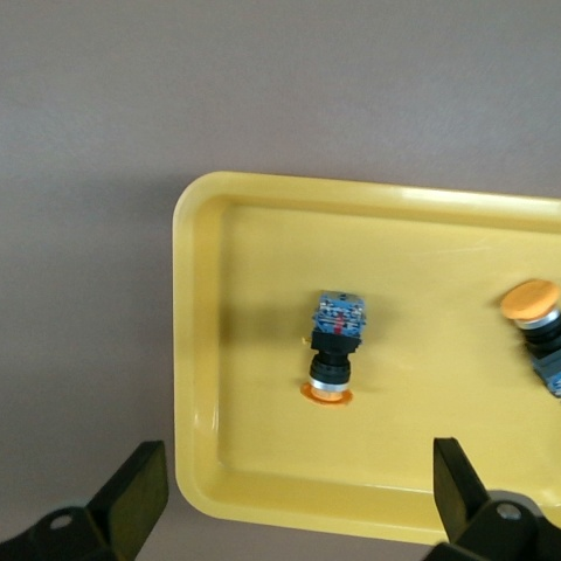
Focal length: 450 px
Using the gripper's own axes, the move from the fingertips to the yellow tray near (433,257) is 8.3 centimetres to the right, 5.9 centimetres up and 15.4 centimetres forward.
In the end effector frame, the vertical misalignment between the approach axis and the yellow-capped button near (533,298) is 3.4 centimetres up.
Along where the gripper points, the separation between its tips and the yellow-capped button near (533,298) is 13.3 centimetres.
Compared with the fingertips, the yellow-capped button near (533,298) sits off to the side by 14.5 centimetres to the right.
